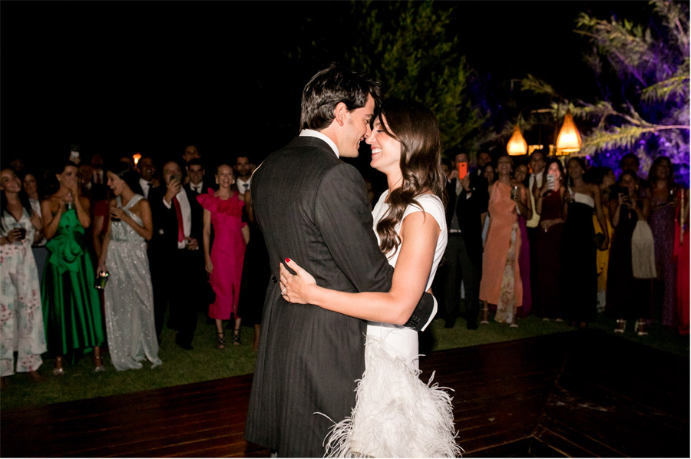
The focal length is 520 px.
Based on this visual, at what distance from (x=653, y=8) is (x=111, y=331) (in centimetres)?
1221

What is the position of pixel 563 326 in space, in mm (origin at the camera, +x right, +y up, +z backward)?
(2563, -1143, -6180)

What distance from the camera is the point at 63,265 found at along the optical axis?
14.8 feet

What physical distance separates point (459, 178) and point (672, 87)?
632 centimetres

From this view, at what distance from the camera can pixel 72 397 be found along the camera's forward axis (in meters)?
4.00

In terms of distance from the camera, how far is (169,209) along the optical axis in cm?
533

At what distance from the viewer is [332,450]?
1.57 m

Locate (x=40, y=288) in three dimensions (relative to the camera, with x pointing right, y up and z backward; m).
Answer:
(-2.79, -0.54, -4.80)

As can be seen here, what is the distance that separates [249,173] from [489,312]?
3676 millimetres

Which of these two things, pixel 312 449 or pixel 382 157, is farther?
pixel 382 157

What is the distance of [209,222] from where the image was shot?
539 centimetres

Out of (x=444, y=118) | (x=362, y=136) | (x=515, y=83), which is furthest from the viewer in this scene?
(x=515, y=83)

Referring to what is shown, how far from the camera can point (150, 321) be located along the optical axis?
4691 millimetres

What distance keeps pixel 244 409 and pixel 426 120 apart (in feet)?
8.68

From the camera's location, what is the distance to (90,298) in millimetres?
4652

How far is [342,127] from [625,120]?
15.0 m

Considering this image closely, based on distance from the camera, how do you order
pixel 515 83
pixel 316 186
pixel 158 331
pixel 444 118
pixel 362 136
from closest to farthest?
pixel 316 186 → pixel 362 136 → pixel 158 331 → pixel 444 118 → pixel 515 83

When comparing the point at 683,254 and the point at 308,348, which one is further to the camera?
the point at 683,254

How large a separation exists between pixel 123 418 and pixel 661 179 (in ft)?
20.2

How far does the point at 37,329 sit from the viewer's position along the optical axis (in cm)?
440

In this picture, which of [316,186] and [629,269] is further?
[629,269]

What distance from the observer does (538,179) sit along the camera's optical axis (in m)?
7.28

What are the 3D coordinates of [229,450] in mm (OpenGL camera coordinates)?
(-683, -1305, -3104)
